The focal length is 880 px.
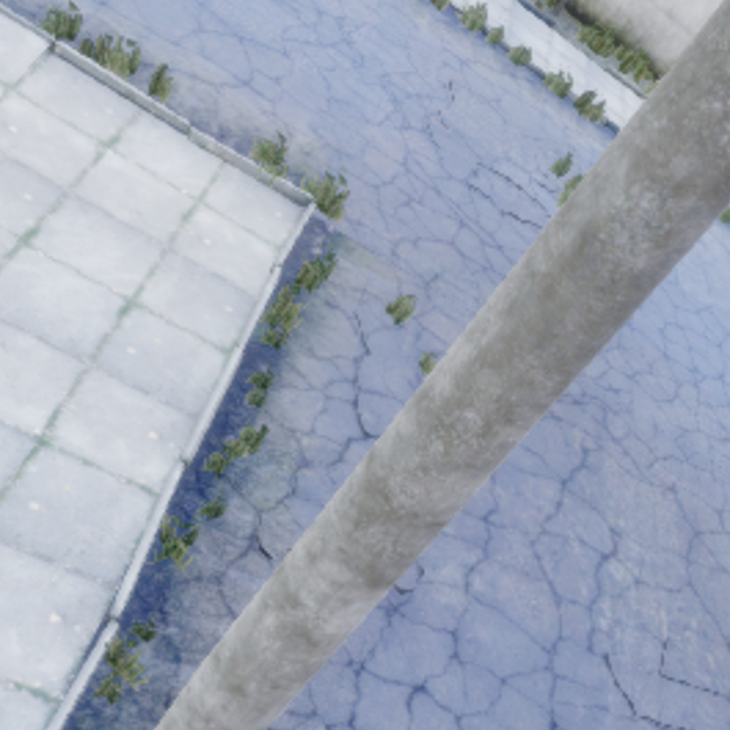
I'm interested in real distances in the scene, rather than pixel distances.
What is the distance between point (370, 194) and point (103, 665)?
7848 mm

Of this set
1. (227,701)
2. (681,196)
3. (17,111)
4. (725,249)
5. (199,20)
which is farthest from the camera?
(725,249)

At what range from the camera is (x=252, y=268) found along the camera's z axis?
10161 mm

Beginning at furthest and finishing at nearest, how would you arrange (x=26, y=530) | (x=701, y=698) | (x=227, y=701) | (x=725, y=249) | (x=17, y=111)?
(x=725, y=249)
(x=17, y=111)
(x=701, y=698)
(x=26, y=530)
(x=227, y=701)

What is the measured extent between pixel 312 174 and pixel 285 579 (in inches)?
347

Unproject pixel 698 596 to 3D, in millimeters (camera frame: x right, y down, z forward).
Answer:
(4043, 2783, 9973)

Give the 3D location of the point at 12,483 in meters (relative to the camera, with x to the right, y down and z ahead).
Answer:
(-2.60, 0.96, 6.95)

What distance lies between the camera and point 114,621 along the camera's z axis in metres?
6.32

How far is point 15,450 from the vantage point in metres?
7.12

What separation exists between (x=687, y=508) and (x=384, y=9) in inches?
407

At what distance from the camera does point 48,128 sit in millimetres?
10134

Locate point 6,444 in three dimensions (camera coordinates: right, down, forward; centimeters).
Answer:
(-268, 69, 712)

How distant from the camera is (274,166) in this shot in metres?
11.3

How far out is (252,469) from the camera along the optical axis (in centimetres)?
808

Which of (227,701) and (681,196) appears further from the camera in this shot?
(227,701)

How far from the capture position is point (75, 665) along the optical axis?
20.0ft

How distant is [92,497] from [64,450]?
466mm

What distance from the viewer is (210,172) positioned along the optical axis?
434 inches

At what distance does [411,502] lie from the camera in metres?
3.31

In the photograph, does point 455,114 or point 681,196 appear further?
point 455,114

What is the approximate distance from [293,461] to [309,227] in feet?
12.3

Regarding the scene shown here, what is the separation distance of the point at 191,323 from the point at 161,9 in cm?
560
